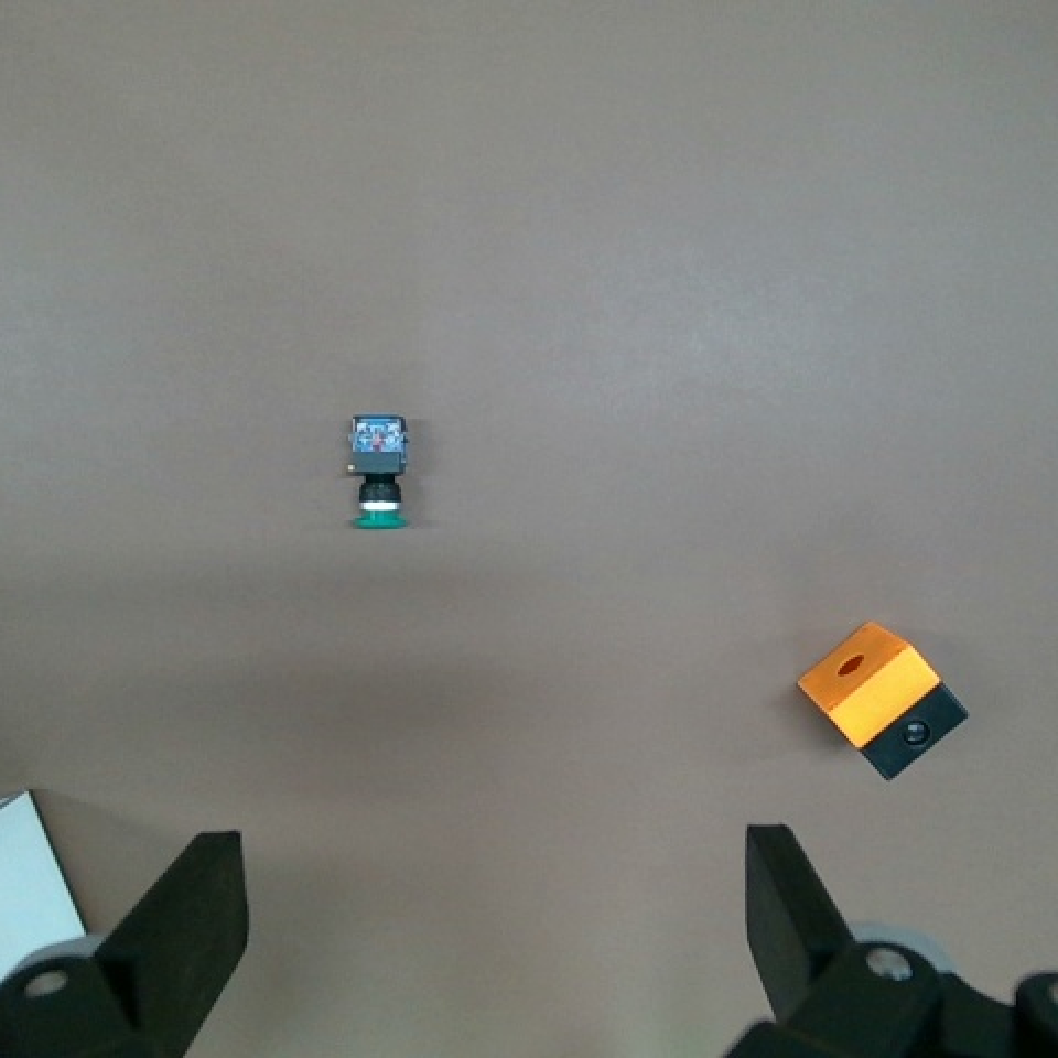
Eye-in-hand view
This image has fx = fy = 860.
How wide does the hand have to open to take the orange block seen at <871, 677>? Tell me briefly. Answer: Looks like 7.1 cm.
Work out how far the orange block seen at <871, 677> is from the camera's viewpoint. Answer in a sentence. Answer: It's 56.6 cm away.
